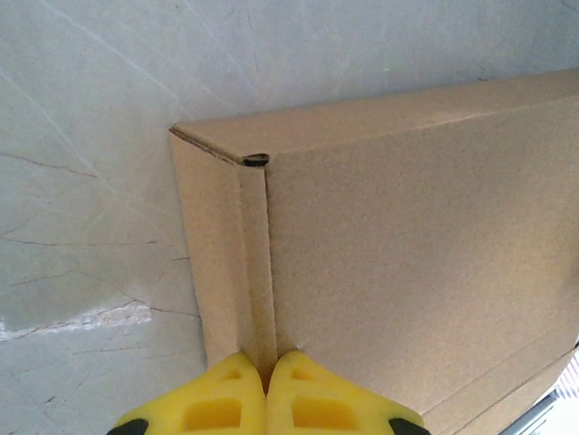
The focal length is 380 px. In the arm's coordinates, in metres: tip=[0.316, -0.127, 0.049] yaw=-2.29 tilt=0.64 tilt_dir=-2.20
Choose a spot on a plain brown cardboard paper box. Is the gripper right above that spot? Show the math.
Plain brown cardboard paper box: pixel (399, 245)
Where the gripper would land: (221, 335)
Offset right in the picture ≈ 0.043 m
Offset up in the picture ≈ 0.026 m
Picture right, in the arm's axes = (cos(yaw), sin(yaw)) = (cos(-2.29), sin(-2.29)) = (-0.659, -0.752)
Picture up, in the arm's axes = (-sin(yaw), cos(yaw)) = (0.752, -0.659)
Move = offset right × picture right + offset up × picture up = 0.043 × (-0.659, -0.752) + 0.026 × (0.752, -0.659) = (-0.009, -0.049) m
New position = tip + move = (0.316, -0.127) + (-0.009, -0.049) = (0.307, -0.176) m
Length of the move = √((-0.009)² + (-0.049)²) = 0.050 m
Lined up (within 0.02 m)? 0.050 ≥ 0.02, so no
